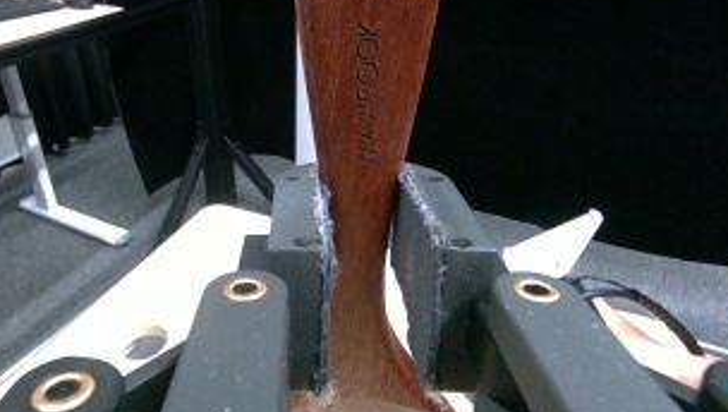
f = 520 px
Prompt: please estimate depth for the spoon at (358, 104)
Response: 0.09 metres or so.

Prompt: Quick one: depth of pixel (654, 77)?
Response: That's 1.20 metres.

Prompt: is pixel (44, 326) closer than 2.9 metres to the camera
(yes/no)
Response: Yes

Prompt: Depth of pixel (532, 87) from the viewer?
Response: I'd say 1.28 metres.

